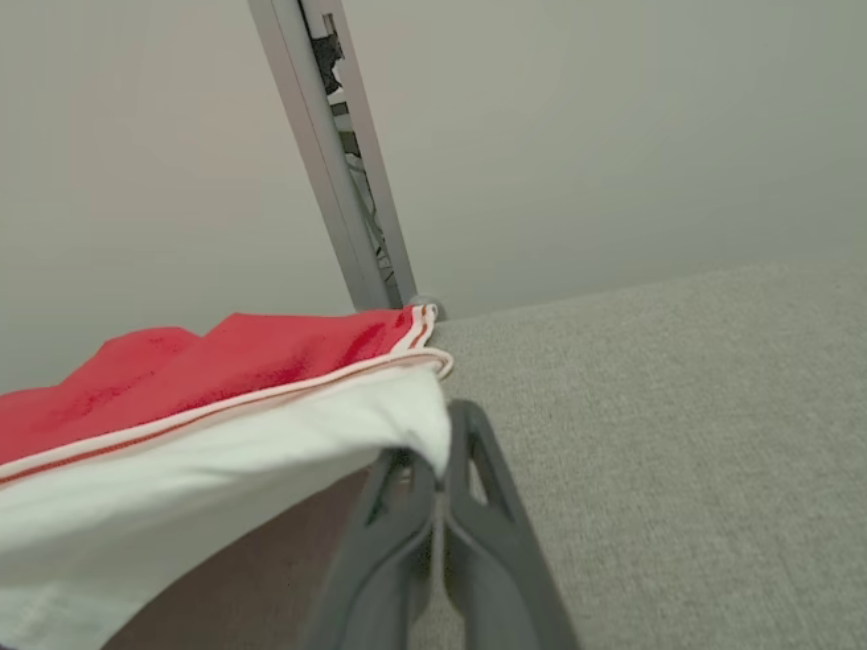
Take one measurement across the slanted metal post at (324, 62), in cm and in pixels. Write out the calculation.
Physical size ≈ 7.0 cm
Opposite edges: (275, 79), (355, 53)
Apparent size = √((355 − 275)² + (79 − 53)²) = 84 px
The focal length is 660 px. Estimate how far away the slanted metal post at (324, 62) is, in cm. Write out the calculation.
Depth = focal length × physical size / apparent size = 660 × 7.0 / 84 = 55.0 cm
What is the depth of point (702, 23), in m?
0.505
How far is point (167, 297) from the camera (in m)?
0.650
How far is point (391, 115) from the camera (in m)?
0.563
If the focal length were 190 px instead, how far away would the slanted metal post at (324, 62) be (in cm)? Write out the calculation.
Depth = focal length × physical size / apparent size = 190 × 7.0 / 84 = 15.8 cm
